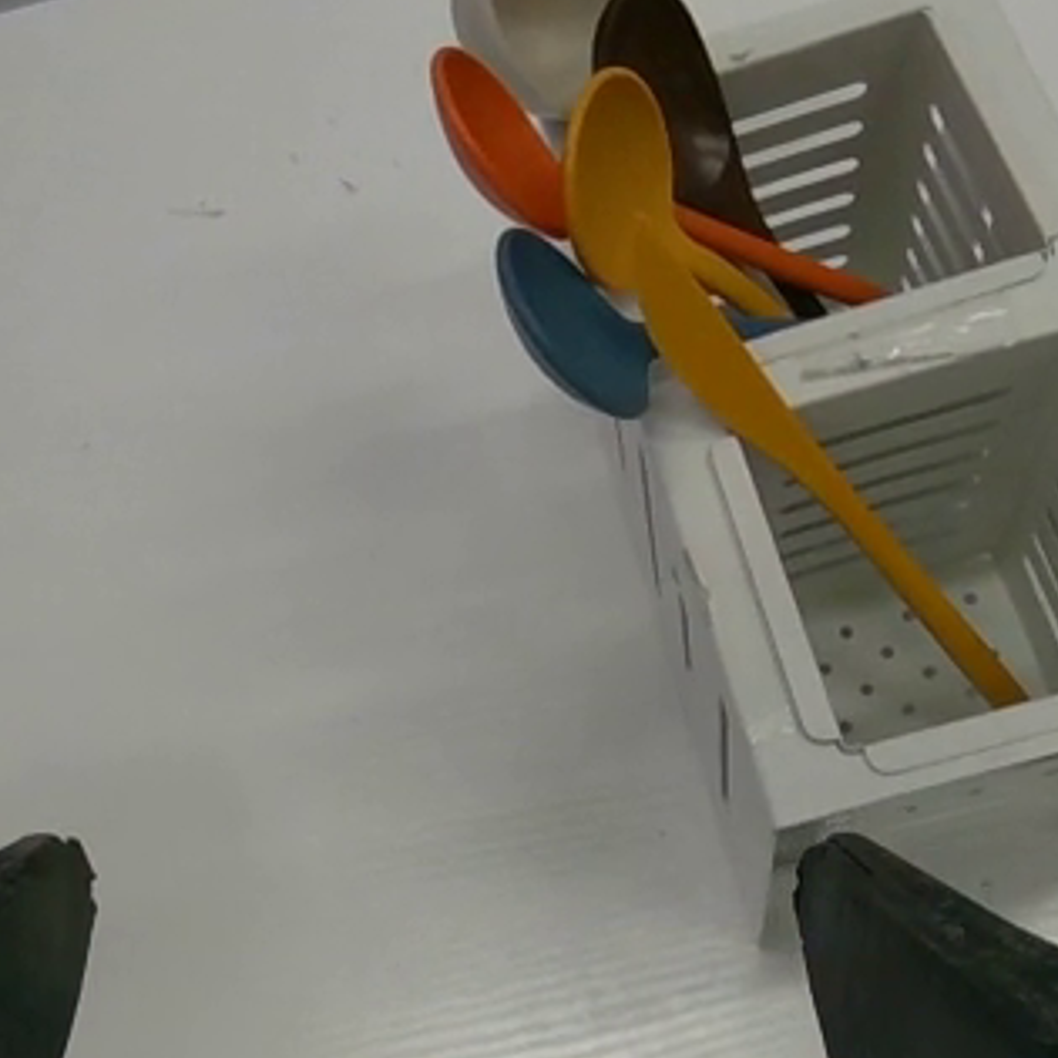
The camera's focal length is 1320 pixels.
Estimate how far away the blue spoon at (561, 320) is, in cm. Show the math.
Physical size ~ 4.1 cm
Opposite edges: (494, 256), (647, 401)
Apparent size = sqrt((647 - 494)**2 + (401 - 256)**2) = 211 px
Depth = focal length * physical size / apparent size = 1320 * 4.1 / 211 = 25.6 cm
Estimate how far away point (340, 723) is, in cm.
40.2
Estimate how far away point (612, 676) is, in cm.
39.3
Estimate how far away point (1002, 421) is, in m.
0.29
